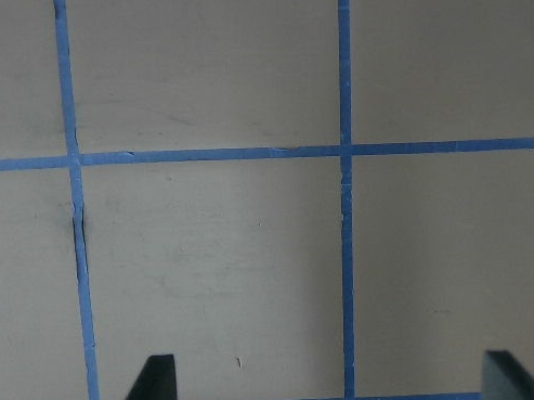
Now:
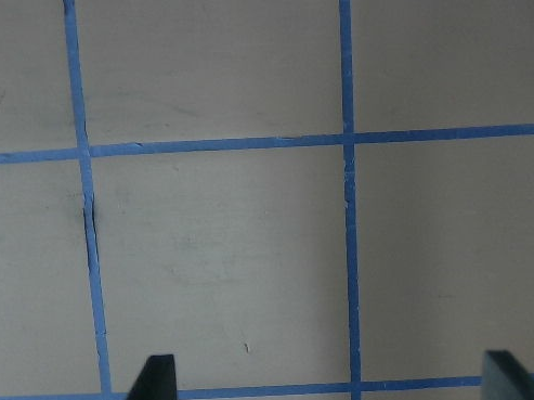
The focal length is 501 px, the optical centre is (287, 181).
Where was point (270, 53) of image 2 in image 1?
[266, 62]
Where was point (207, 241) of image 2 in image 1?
[199, 252]
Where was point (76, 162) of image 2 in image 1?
[66, 170]
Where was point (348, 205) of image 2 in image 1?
[344, 218]
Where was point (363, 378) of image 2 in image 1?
[357, 394]
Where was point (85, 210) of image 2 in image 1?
[74, 220]
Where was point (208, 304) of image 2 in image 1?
[200, 317]
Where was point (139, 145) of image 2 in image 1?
[130, 154]
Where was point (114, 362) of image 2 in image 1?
[102, 375]
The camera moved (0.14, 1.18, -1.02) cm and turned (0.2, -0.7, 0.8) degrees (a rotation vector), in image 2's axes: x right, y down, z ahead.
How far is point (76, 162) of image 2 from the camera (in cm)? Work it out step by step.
Same point in image 1: (66, 170)
Lens distortion: small
Corrected for the turn = (66, 170) rotated by (-0.2, 0.7, -0.8) degrees = (73, 175)
Parallax in y = 175 - 162 = 13 px
Pixels from centre = 175 - 181 = -6 px
Depth = (focal length · move down - pixels from centre · move ahead) / parallax = (501 · 1.18 - (-6) · (-1.02)) / 13 = (591.18 - 6.12) / 13 = 585.06 / 13 = 45.0 cm
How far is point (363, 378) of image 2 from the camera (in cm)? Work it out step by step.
Same point in image 1: (357, 394)
Lens distortion: small
Corrected for the turn = (357, 394) rotated by (-0.2, 0.7, -0.8) degrees = (366, 395)
Parallax in y = 395 - 378 = 17 px
Pixels from centre = 395 - 181 = 214 px
Depth = (focal length · move down - pixels from centre · move ahead) / parallax = (501 · 1.18 - 214 · (-1.02)) / 17 = (591.18 - (-218.28)) / 17 = 809.46 / 17 = 47.6 cm
